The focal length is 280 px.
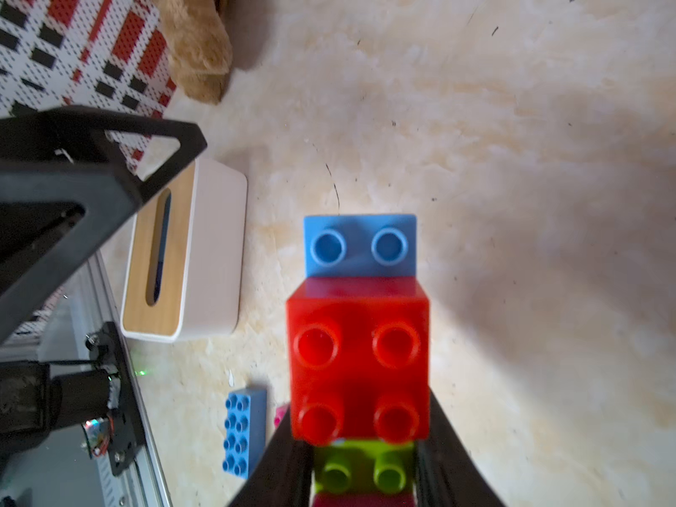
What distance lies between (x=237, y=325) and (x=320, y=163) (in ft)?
0.60

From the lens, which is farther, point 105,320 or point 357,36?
point 105,320

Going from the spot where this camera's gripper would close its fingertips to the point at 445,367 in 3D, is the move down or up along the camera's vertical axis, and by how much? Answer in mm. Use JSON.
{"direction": "down", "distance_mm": 24}

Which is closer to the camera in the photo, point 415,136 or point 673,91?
point 673,91

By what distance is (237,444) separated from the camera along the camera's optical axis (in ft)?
0.86

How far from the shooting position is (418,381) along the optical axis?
6.3 cm

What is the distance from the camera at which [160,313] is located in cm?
29.5

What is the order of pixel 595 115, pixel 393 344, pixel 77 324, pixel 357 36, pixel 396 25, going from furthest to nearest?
1. pixel 77 324
2. pixel 357 36
3. pixel 396 25
4. pixel 595 115
5. pixel 393 344

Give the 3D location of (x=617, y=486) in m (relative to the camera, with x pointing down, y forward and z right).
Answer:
(0.113, 0.139, 0.146)

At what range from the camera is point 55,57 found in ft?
1.44

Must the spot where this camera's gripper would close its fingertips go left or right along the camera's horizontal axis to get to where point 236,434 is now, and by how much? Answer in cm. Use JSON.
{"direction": "left", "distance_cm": 9.9}

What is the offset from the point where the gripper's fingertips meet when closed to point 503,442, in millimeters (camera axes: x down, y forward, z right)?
(59, 74, 94)

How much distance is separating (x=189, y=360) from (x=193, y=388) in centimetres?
3.1

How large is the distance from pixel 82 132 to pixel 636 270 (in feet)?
1.09

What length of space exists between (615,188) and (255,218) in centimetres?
30.9

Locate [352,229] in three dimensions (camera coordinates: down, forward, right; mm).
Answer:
(-6, 78, 4)

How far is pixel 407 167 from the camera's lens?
232 mm

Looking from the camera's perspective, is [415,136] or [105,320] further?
[105,320]

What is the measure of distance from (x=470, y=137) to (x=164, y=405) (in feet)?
1.44

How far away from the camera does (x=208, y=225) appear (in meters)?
0.30

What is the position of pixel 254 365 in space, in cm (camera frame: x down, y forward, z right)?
(10.5, 29.6, -8.3)

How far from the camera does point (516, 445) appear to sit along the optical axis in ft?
0.54

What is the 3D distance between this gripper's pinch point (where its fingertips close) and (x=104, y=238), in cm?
11.1

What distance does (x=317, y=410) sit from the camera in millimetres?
66

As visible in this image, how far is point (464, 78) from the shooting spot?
217 millimetres

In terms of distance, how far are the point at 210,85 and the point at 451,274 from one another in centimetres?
38.0

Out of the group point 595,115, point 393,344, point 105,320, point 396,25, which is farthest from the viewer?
point 105,320
